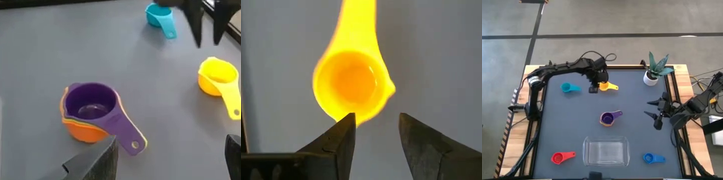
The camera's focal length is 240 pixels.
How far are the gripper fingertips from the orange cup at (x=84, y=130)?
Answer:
9.9 inches.
